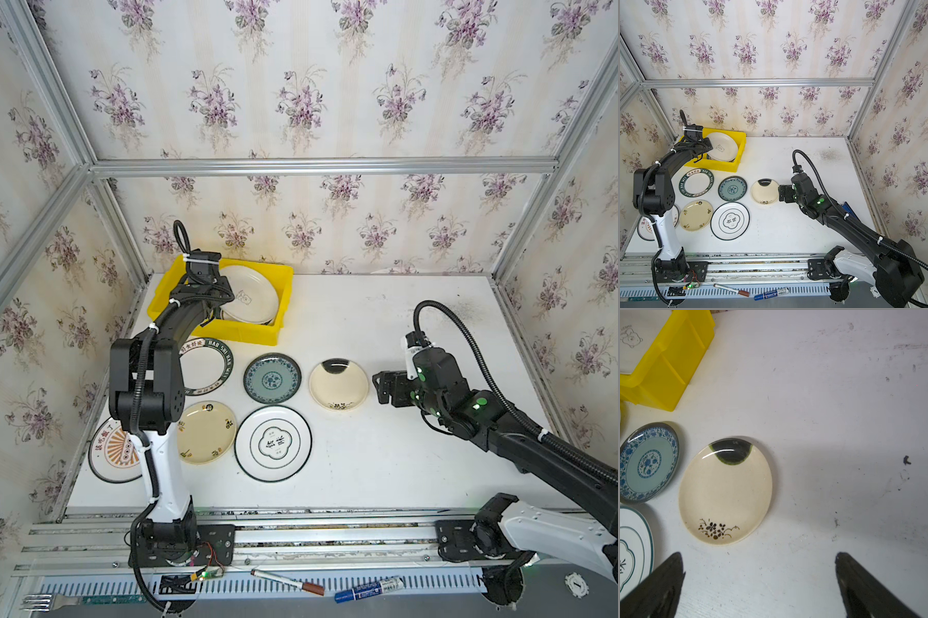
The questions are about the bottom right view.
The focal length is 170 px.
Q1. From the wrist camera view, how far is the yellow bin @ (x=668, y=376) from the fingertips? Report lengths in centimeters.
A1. 35.4 centimeters.

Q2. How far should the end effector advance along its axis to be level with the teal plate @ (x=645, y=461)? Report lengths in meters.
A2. 0.240 meters.

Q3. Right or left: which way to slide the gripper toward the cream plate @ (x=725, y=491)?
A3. Left.

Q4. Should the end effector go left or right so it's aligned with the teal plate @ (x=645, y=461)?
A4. Left.

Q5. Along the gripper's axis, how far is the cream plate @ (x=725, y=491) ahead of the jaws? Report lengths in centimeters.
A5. 16.2 centimeters.

